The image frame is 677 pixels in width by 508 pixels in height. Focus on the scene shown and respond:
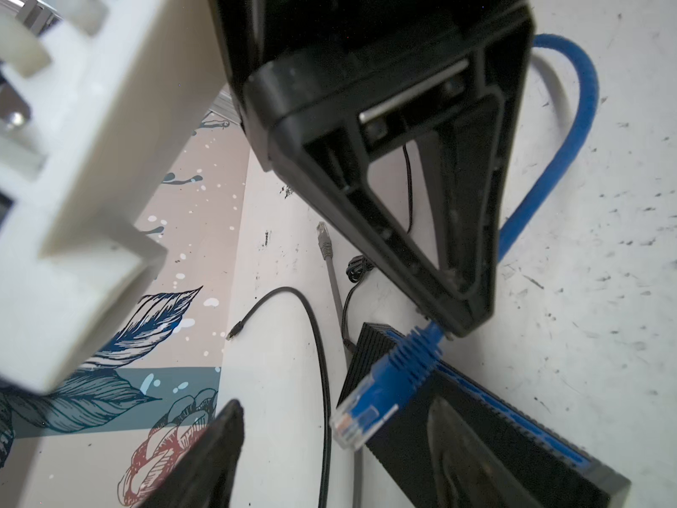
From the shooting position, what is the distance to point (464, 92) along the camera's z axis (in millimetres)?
67

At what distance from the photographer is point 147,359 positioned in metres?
0.485

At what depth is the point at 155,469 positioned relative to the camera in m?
0.448

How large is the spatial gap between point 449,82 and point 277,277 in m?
0.369

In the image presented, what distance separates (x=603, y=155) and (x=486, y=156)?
120 mm

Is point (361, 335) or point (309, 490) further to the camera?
point (309, 490)

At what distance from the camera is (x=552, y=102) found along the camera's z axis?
170 mm

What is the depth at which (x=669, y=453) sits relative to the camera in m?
0.111

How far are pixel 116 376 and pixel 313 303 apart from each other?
14.86 inches

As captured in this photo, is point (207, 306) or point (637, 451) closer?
point (637, 451)

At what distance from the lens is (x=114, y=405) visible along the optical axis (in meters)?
0.443

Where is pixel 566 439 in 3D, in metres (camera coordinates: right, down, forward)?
(0.103, 0.079, 0.133)

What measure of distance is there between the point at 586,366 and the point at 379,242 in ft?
0.428

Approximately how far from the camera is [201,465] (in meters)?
0.068

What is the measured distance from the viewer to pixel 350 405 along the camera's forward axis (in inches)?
3.78

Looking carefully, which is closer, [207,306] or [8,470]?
[8,470]

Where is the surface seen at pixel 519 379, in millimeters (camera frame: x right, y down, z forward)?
(95, 62, 153)

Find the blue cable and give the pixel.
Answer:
(561, 153)
